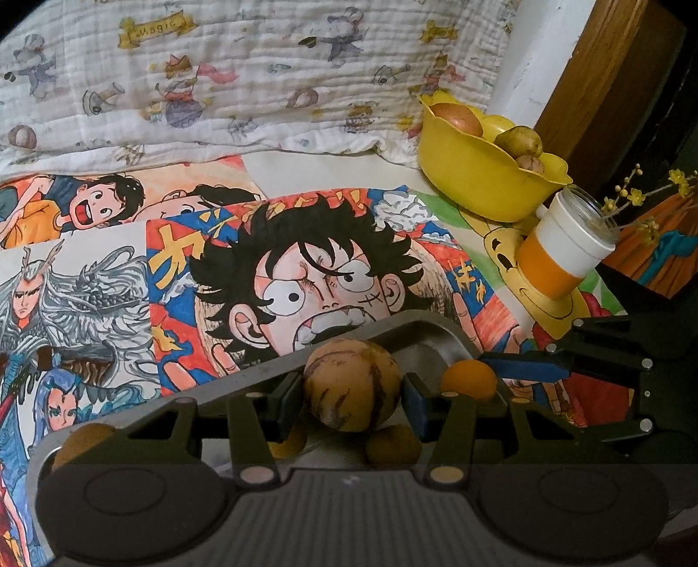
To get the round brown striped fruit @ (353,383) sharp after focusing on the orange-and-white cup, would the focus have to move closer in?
Yes.

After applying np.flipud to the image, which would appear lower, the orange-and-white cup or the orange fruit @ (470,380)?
The orange-and-white cup.

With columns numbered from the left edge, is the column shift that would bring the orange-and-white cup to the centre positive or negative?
Negative.

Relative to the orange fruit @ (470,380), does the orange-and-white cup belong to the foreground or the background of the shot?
The background.

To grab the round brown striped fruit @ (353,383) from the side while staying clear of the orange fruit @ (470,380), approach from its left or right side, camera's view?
Left.

